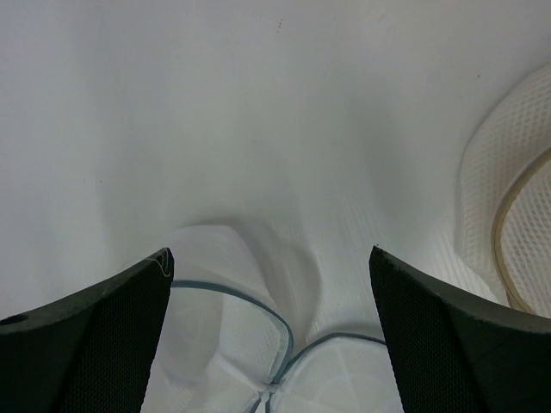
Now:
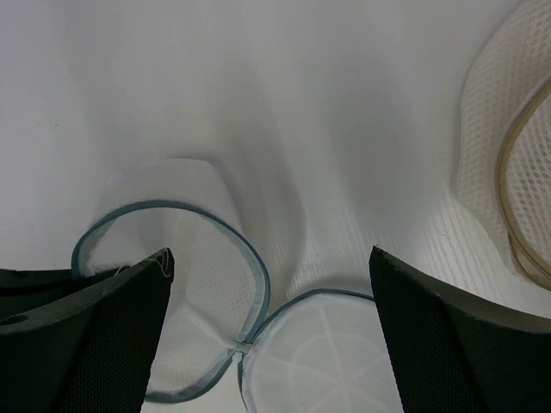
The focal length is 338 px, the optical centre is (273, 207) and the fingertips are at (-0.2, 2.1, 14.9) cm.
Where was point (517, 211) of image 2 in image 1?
[512, 272]
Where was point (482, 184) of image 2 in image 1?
[481, 248]
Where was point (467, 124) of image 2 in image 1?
[465, 196]
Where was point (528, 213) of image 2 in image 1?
[521, 275]
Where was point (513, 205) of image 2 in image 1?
[508, 267]
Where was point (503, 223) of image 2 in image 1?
[501, 281]
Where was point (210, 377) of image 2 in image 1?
out of view
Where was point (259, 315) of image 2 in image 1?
[284, 358]
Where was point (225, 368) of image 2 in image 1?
[255, 408]
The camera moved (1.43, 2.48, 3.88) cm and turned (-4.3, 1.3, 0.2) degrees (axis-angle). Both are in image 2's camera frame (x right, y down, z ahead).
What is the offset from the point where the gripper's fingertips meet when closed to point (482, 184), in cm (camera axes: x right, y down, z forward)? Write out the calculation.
Same point in image 1: (481, 248)
Lens distortion: small
With the camera's turn undone = (481, 248) rotated by (4.3, -1.3, -0.2) degrees = (469, 221)
Parallax in y = 221 - 184 = 37 px
Pixels from centre = 221 - 207 = 14 px
Depth = (focal length × move down - pixels from centre × move ahead) / parallax = (338 × 2.48 - 14 × 3.88) / 37 = (838.24 - 54.32) / 37 = 783.92 / 37 = 21.2 cm
Right of the camera ≈ 13.3 cm
Down from the camera ≈ -1.4 cm
From the fingertips = (right, down, depth) - fingertips = (13.3, -1.4, 21.2) - (-0.2, 2.1, 14.9) = (13.5, -3.5, 6.3) cm
Between the fingers? no
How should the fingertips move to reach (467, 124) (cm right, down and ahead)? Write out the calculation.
Same point in image 1: (465, 196)
Lens distortion: small
With the camera's turn undone = (465, 196) rotated by (4.3, -1.3, -0.2) degrees = (456, 170)
Parallax in y = 170 - 124 = 46 px
Pixels from centre = 170 - 207 = -37 px
Depth = (focal length × move down - pixels from centre × move ahead) / parallax = (338 × 2.48 - (-37) × 3.88) / 46 = (838.24 - (-143.56)) / 46 = 981.8 / 46 = 21.3 cm
Right of the camera = (x - centre x) × depth / focal length = (467 - 273) × 21.3 / 338 = 12.2 cm
Down from the camera = (y - centre y) × depth / focal length = (124 - 207) × 21.3 / 338 = -5.2 cm
From the fingertips = (right, down, depth) - fingertips = (12.2, -5.2, 21.3) - (-0.2, 2.1, 14.9) = (12.4, -7.3, 6.4) cm
Between the fingers? no
